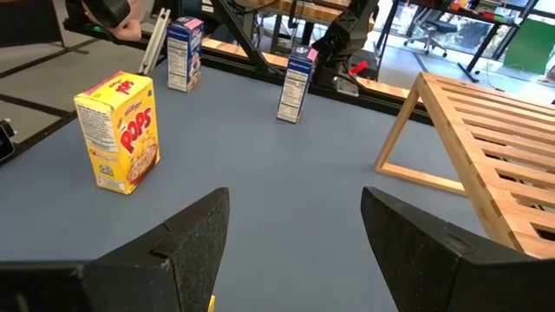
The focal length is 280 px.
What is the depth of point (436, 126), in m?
0.286
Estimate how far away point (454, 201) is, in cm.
43.1
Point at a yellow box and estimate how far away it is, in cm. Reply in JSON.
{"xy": [116, 107], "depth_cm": 26.4}
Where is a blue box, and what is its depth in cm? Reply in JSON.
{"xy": [184, 35], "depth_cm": 46.7}
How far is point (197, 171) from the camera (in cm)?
38.2
